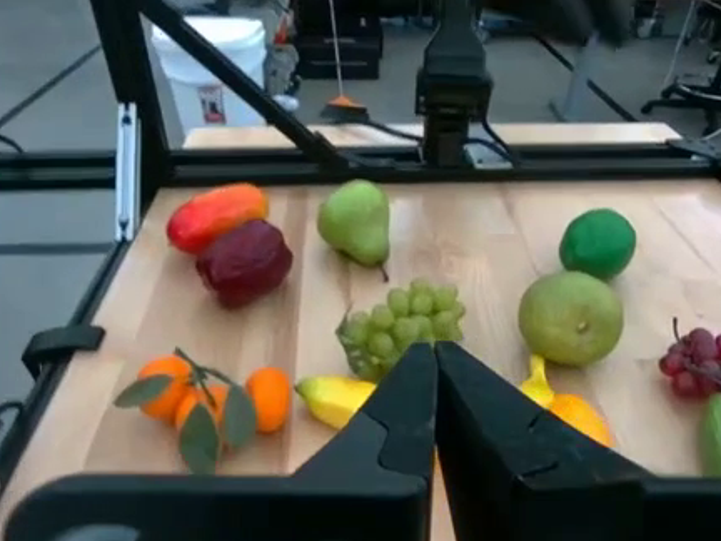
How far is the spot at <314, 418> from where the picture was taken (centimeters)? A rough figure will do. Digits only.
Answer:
40
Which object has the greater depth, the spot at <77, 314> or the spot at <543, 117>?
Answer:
spot at <543, 117>
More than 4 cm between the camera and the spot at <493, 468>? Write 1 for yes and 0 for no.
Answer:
1
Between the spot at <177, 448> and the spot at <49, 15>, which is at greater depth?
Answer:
spot at <49, 15>
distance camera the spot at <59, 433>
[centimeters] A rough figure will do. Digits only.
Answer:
39
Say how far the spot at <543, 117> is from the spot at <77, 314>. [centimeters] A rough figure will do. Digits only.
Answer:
289
